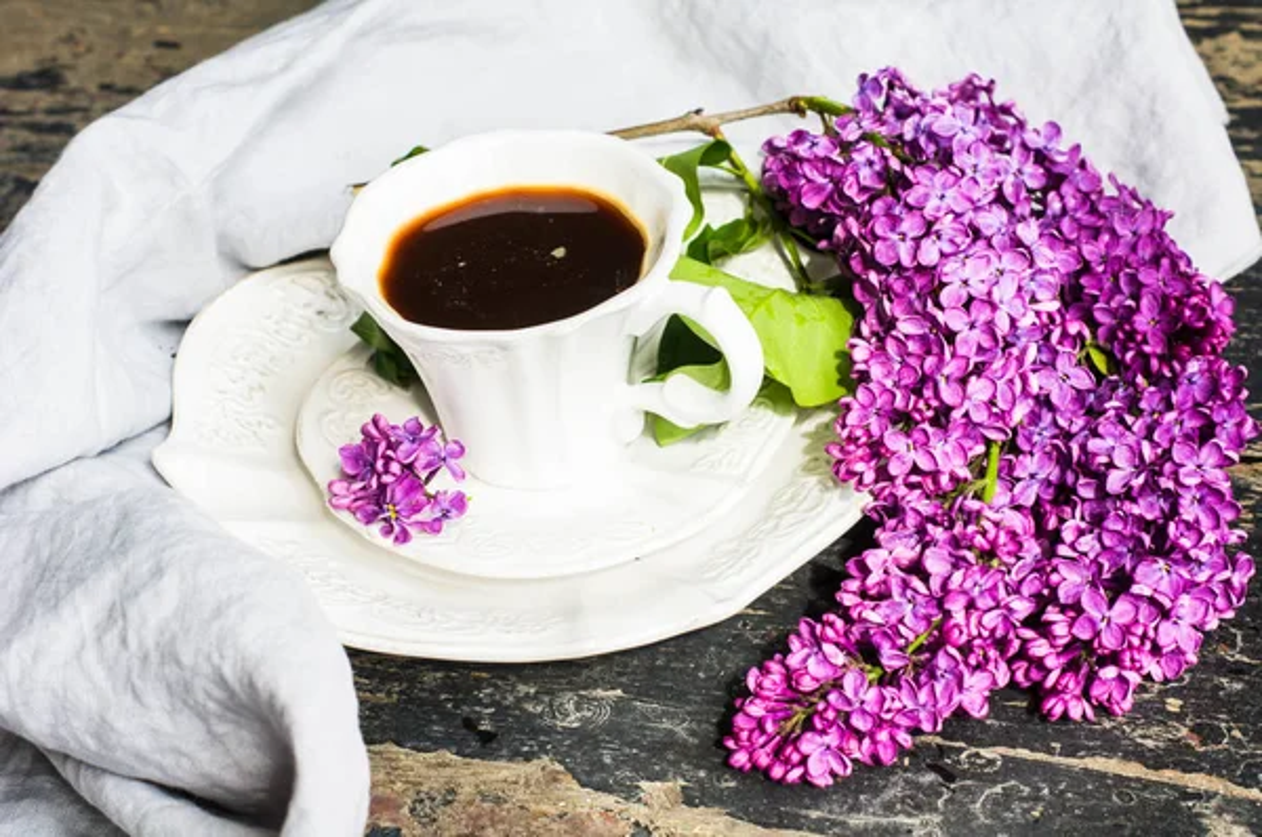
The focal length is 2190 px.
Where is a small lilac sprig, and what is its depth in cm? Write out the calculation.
Position in the image: (400, 478)
Endpoints: (341, 470), (467, 497)
Size in pixels = √((467 − 341)² + (497 − 470)²) = 129 px
Physical size ≈ 3.3 cm
Distance from the camera = focal length × physical size ÷ size in pixels = 2190 × 3.3 ÷ 129 = 56.0 cm
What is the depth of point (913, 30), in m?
0.68
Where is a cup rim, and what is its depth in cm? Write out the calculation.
Position in the image: (547, 327)
Endpoints: (333, 263), (690, 213)
Size in pixels = √((690 − 333)² + (263 − 213)²) = 360 px
Physical size ≈ 9.1 cm
Distance from the camera = focal length × physical size ÷ size in pixels = 2190 × 9.1 ÷ 360 = 55.4 cm
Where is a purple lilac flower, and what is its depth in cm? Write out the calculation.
Position in the image: (1002, 430)
Endpoints: (983, 713), (989, 83)
Size in pixels = √((989 − 983)² + (713 − 83)²) = 630 px
Physical size ≈ 15.8 cm
Distance from the camera = focal length × physical size ÷ size in pixels = 2190 × 15.8 ÷ 630 = 54.9 cm
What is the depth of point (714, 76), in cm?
68.9
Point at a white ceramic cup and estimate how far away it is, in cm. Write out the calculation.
Position in the image: (554, 362)
Endpoints: (385, 173), (693, 425)
Size in pixels = √((693 − 385)² + (425 − 173)²) = 398 px
Physical size ≈ 10.3 cm
Distance from the camera = focal length × physical size ÷ size in pixels = 2190 × 10.3 ÷ 398 = 56.7 cm
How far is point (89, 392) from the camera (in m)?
0.58
